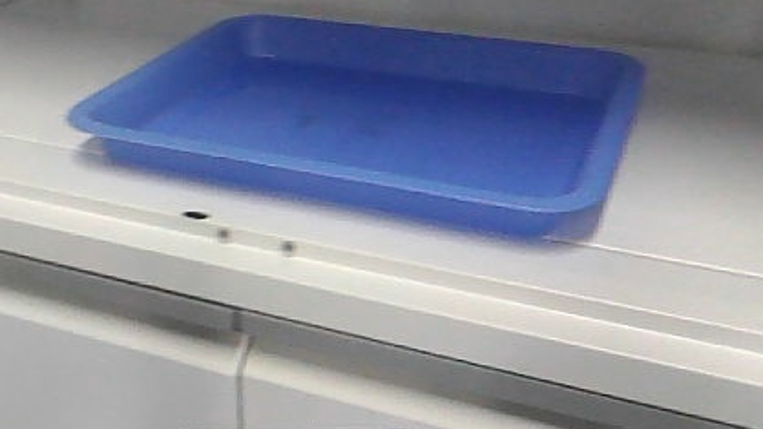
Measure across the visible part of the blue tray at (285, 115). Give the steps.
Real span: about 33.0 cm
Edges: (90, 96), (622, 150)
Apparent span = sqrt((622 - 90)^2 + (150 - 96)^2) = 535 px
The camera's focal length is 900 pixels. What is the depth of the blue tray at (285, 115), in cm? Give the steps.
Distance = focal length * real span / apparent span = 900 * 33.0 / 535 = 55.5 cm
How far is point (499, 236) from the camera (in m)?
0.476
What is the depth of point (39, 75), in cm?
72.2
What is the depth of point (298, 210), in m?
0.508
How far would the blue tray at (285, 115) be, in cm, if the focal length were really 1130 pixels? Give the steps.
Distance = focal length * real span / apparent span = 1130 * 33.0 / 535 = 69.7 cm
